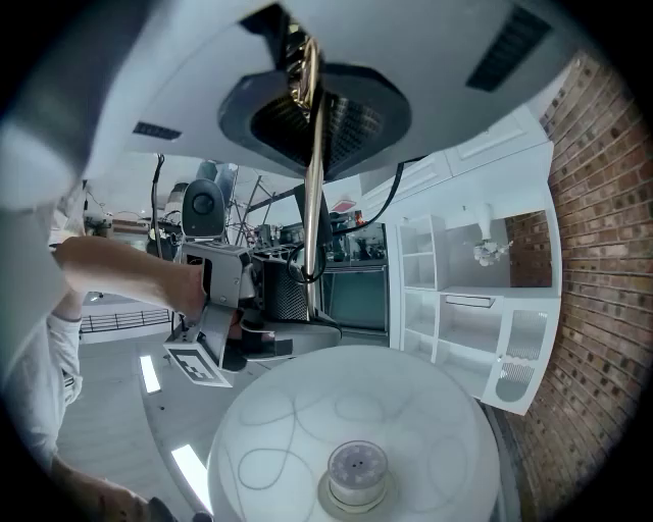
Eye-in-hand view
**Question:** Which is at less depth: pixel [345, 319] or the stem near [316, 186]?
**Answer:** stem near [316, 186]

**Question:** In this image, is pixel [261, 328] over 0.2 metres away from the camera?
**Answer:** No

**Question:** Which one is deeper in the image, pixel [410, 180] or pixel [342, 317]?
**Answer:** pixel [342, 317]

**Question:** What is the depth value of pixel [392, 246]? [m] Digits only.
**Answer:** 1.327

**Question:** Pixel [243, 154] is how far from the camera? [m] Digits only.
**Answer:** 0.063

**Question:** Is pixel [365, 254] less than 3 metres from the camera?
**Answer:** Yes

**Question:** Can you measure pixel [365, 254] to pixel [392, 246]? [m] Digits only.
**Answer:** 0.690

